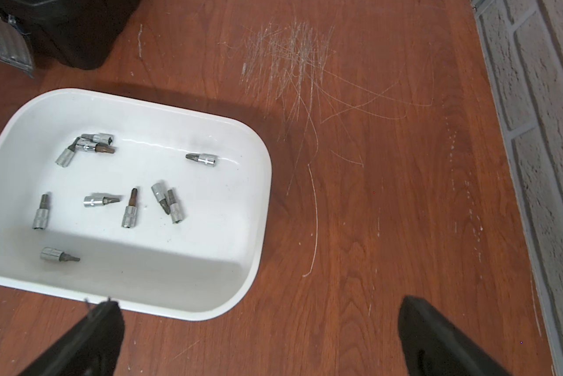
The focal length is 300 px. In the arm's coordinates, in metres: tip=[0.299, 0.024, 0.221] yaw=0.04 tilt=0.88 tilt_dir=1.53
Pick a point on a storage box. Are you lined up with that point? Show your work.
Storage box: at (212, 237)
Going straight down, the gripper lands at: (243, 301)
Gap right in the picture ≈ -0.033 m
Gap up in the picture ≈ 0.054 m
Picture right, in the arm's axes = (cos(yaw), sin(yaw)) = (cos(0.04), sin(0.04)) = (0.999, 0.040)
Picture up, in the arm's axes = (-sin(yaw), cos(yaw)) = (-0.040, 0.999)
Move = gap right × picture right + gap up × picture up = -0.033 × (0.999, 0.040) + 0.054 × (-0.040, 0.999) = (-0.035, 0.053) m
Target = tip + move = (0.299, 0.024) + (-0.035, 0.053) = (0.264, 0.077) m
Distance to move = √((-0.035)² + 0.053²) = 0.064 m
Lined up (within 0.02 m)? 0.064 ≥ 0.02, so no
